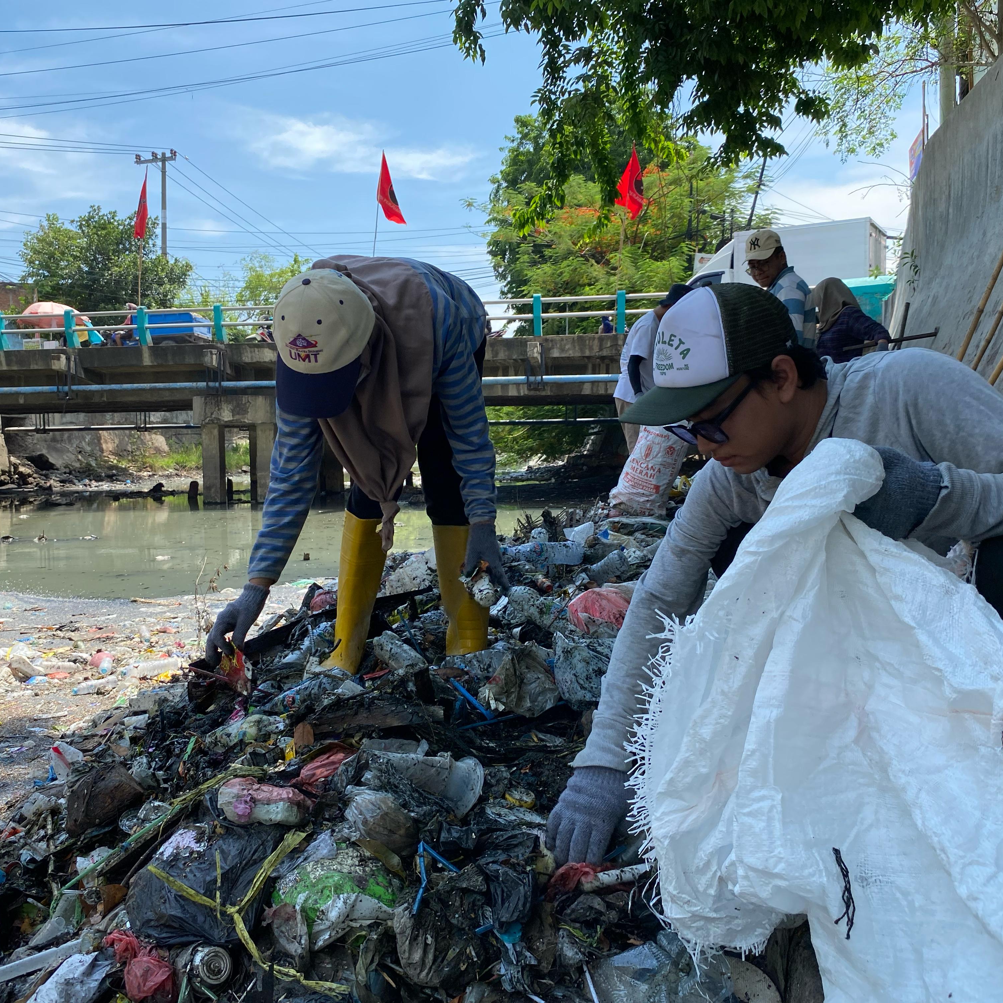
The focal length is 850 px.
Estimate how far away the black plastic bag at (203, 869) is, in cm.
172.3
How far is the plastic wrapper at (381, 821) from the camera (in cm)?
166.9
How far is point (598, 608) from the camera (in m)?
2.914
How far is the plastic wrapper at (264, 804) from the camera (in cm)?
183.0
